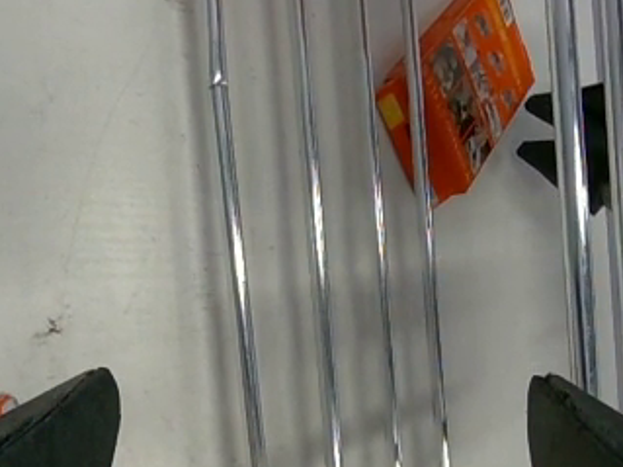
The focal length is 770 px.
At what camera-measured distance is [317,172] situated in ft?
1.40

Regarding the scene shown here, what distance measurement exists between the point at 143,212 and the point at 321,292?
0.11m

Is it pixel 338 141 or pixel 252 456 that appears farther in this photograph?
pixel 338 141

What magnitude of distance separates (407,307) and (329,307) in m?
0.11

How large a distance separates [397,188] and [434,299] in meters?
0.08

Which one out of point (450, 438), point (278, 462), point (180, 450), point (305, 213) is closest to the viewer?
point (180, 450)

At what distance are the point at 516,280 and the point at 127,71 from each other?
41.0 centimetres

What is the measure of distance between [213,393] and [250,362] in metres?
0.03

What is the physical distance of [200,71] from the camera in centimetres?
39.1

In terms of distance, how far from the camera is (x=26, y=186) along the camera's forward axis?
0.31 metres

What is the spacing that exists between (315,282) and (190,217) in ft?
0.28

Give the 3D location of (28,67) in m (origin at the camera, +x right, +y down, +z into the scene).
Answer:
(-0.113, -0.066, 0.318)

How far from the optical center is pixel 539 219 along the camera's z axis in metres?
0.70

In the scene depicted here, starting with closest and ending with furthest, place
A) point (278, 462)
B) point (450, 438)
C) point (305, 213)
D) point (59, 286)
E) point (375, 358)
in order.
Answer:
point (59, 286) → point (278, 462) → point (305, 213) → point (375, 358) → point (450, 438)

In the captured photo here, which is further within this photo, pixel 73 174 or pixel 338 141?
pixel 338 141

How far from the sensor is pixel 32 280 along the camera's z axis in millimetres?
310

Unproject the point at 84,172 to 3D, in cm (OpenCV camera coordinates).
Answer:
(-9.6, -2.5, 33.4)

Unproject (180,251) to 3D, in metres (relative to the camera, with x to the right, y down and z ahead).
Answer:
(-0.062, 0.009, 0.370)

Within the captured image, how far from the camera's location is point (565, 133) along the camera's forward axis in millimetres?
261

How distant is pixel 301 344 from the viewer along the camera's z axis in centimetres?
43.2

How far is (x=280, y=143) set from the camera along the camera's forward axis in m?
0.43

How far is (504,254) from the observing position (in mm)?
640

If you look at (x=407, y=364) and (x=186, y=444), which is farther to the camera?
(x=407, y=364)
